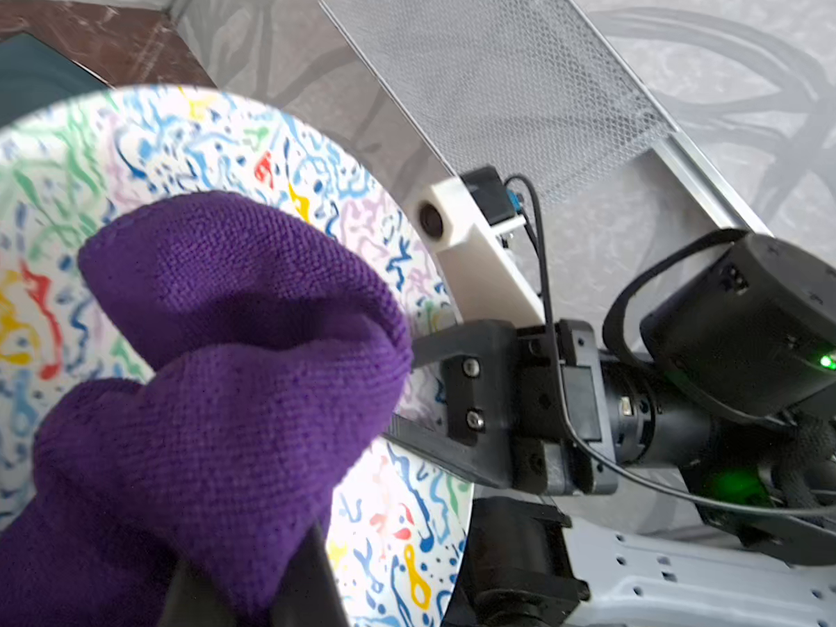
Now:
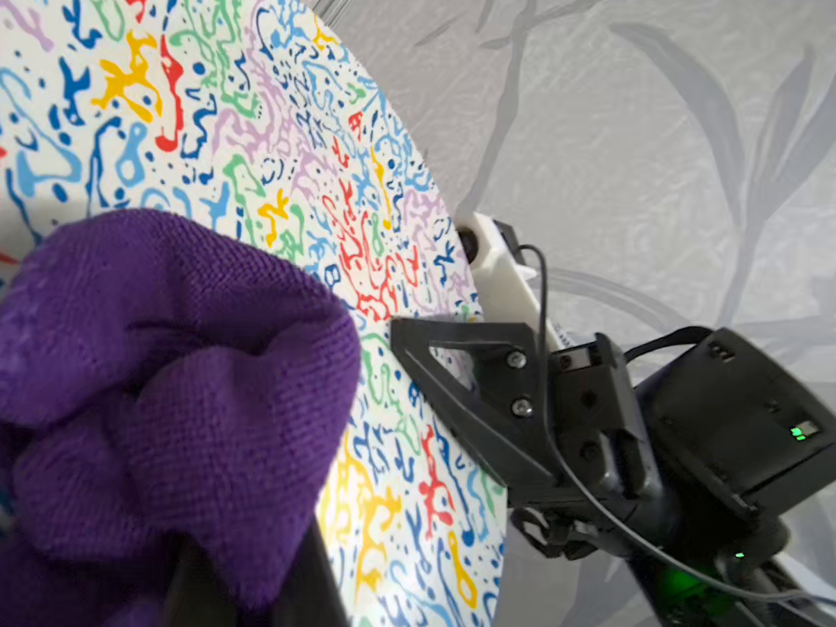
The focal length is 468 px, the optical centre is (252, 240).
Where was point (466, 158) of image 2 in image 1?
out of view
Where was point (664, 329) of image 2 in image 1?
[781, 81]
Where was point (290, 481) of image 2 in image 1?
on the gripper
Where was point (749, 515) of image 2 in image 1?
moved
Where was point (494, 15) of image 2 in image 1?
out of view
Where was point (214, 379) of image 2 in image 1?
on the gripper
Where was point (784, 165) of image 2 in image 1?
out of view
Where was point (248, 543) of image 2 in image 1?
on the gripper
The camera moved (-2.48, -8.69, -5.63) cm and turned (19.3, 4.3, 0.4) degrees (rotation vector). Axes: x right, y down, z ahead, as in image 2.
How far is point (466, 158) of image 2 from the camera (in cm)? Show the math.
In image 1: out of view, so can't triangulate
Estimated depth ≈ 67.8 cm
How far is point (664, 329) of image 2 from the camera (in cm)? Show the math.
In image 1: (781, 81)
Lens distortion: small, but non-square pixels can throw off triangulation
Estimated depth ≈ 57.1 cm
